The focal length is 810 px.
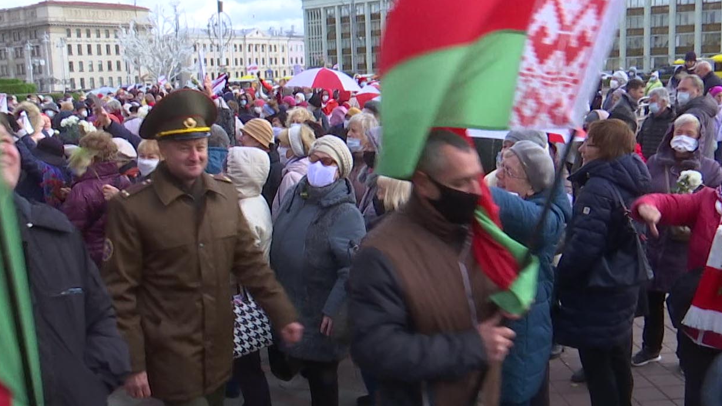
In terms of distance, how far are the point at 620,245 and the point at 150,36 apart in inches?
2534

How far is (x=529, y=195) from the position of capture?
13.5ft

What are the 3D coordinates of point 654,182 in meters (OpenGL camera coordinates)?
(2.34, 0.16, -6.57)

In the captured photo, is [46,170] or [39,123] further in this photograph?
[39,123]

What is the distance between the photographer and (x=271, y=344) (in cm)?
484

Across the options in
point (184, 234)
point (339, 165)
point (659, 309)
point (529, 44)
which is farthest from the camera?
point (659, 309)

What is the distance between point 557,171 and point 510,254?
440 millimetres

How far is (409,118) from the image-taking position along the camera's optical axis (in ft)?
8.17

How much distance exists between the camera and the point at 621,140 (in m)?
4.43

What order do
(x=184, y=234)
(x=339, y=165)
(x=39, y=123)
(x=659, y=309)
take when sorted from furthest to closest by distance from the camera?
(x=39, y=123) → (x=659, y=309) → (x=339, y=165) → (x=184, y=234)

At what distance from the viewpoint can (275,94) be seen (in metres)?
22.4

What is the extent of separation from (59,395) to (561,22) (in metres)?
1.96

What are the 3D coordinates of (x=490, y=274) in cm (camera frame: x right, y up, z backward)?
(44, -24, -277)

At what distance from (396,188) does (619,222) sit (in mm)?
1180

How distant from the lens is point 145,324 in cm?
364

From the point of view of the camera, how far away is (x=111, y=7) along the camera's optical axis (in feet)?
242

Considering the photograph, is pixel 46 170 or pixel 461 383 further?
pixel 46 170

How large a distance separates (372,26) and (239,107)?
176 ft

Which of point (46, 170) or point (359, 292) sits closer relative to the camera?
point (359, 292)

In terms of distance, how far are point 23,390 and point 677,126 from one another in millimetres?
5579

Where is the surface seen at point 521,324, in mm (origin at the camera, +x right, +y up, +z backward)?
(775, -589, -3951)

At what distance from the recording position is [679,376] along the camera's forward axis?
588 centimetres

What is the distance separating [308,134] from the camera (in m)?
6.58
